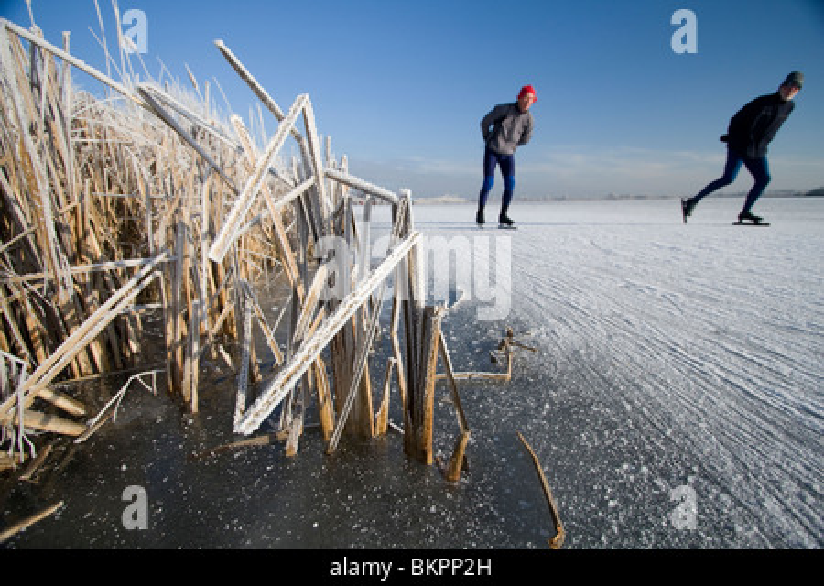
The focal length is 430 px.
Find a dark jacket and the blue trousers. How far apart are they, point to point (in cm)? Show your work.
Dark jacket: at (757, 125), depth ≈ 468.5 cm
Blue trousers: at (733, 174), depth ≈ 498.7 cm
Gap across the image ≈ 45.5 cm
Depth gap = 498.7 − 468.5 = 30.2 cm
Straight-line distance = √(gap across the image² + depth gap²) = √(45.5² + 30.2²) = 54.6 cm
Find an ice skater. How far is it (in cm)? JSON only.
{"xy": [751, 145], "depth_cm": 474.9}
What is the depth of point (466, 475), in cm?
170.8
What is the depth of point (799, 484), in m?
1.568
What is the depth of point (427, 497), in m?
1.649
